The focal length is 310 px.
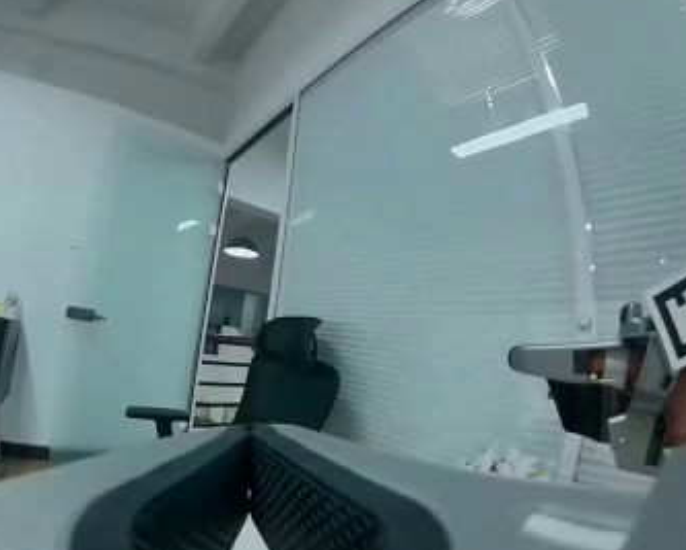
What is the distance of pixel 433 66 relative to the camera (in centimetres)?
99.8

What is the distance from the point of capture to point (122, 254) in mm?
1633

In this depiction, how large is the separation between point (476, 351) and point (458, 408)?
0.15 metres

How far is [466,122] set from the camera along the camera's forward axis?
88.6 centimetres

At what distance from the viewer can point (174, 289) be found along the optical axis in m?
1.86

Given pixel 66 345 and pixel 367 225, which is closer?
pixel 367 225

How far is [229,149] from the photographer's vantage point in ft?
7.12

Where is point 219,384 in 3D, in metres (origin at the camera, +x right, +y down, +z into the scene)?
(-0.904, 0.845, 2.145)

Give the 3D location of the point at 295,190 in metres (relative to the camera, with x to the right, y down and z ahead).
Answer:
(-0.214, -0.404, 1.444)

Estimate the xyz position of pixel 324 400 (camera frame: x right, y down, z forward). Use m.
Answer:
(-0.042, 0.356, 0.854)

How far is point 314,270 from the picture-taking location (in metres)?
1.24

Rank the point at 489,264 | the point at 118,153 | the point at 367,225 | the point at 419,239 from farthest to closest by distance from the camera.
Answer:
1. the point at 118,153
2. the point at 367,225
3. the point at 419,239
4. the point at 489,264

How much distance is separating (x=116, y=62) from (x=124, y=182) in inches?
42.84

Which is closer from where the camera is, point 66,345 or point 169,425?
point 169,425

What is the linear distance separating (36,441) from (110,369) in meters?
0.69

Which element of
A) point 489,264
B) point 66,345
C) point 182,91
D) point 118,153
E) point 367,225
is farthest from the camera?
point 182,91

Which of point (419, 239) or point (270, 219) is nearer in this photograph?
point (419, 239)

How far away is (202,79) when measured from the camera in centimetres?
224.4

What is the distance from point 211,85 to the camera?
2296 millimetres

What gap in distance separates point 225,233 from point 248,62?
5.186 ft

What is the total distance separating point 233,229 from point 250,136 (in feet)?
2.28

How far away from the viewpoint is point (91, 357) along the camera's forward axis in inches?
56.84

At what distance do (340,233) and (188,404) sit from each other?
1.64m
